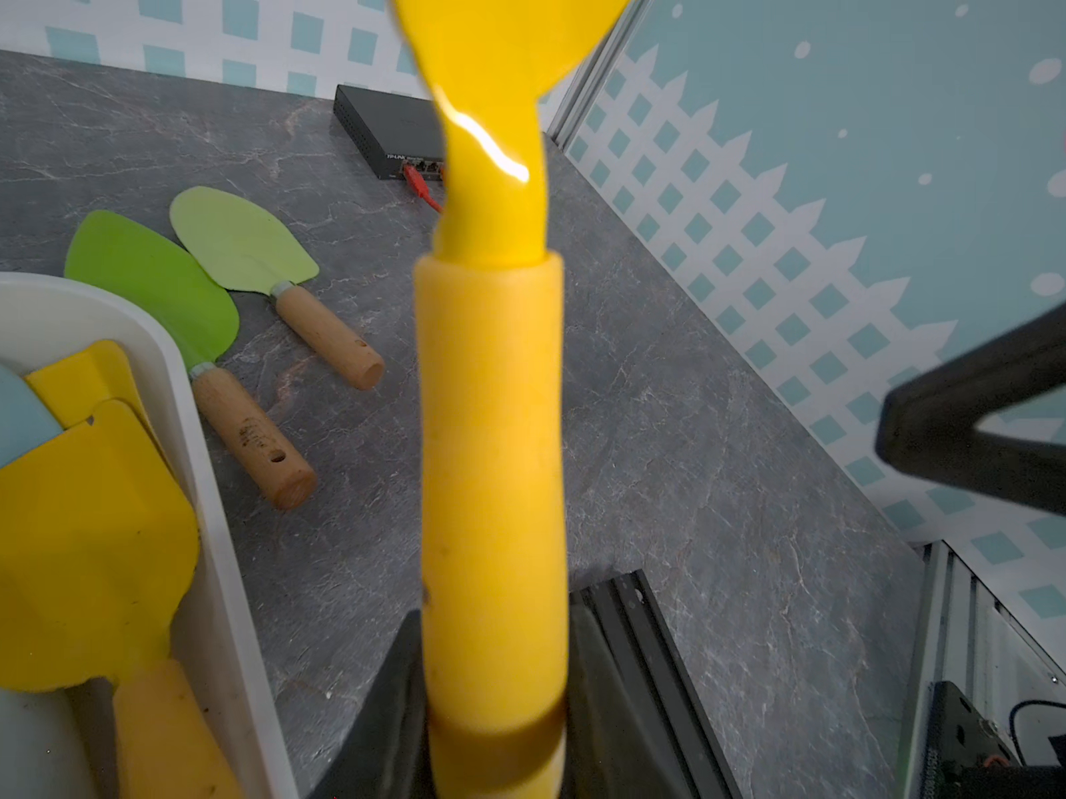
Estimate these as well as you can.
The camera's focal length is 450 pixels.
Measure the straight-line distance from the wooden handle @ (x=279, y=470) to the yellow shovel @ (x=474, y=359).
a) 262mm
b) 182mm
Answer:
b)
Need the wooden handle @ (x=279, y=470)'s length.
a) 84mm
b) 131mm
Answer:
a)
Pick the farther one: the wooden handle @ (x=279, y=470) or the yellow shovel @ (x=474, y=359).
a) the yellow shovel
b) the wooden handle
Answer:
b)
